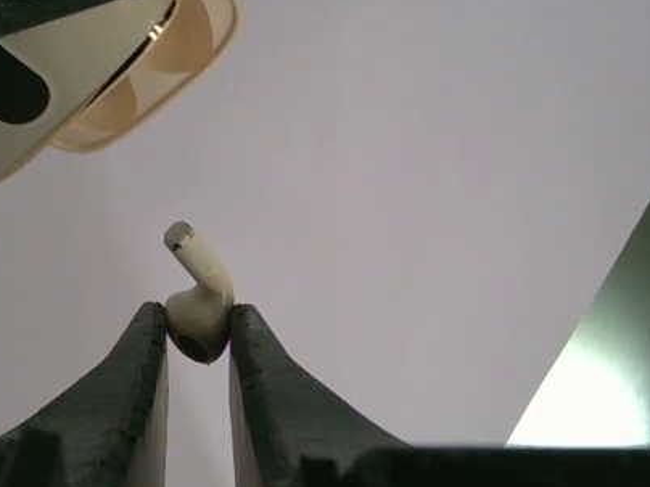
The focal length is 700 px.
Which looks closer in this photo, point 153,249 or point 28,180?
point 28,180

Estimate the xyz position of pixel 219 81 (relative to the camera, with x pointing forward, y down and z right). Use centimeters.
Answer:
(71.7, -17.1, -11.1)

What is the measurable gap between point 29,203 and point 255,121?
25.2cm

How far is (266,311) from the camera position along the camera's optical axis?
790 millimetres

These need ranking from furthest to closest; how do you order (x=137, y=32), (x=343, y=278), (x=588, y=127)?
(x=588, y=127) > (x=343, y=278) > (x=137, y=32)

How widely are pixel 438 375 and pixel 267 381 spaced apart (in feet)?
2.70

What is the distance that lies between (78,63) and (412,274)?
2.509 feet

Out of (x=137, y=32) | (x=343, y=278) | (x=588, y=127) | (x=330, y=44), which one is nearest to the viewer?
(x=137, y=32)

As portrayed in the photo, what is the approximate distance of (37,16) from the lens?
3.41 inches

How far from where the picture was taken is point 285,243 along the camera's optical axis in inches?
30.78

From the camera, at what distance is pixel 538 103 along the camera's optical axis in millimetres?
861

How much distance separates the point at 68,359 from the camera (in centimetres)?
71.5

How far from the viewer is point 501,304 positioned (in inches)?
35.51

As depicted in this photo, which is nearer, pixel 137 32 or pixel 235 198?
pixel 137 32

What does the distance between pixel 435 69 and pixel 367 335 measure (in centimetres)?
31.5

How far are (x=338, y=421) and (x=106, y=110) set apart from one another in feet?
0.27

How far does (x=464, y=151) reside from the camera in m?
0.84

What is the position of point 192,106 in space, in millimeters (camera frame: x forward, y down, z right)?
(712, -143, -139)

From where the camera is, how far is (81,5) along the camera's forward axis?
0.283 feet

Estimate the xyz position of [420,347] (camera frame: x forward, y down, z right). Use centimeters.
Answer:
(87.6, 12.6, 11.1)

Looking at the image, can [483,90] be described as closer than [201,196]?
No

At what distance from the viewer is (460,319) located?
2.914 ft

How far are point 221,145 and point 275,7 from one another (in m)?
0.16
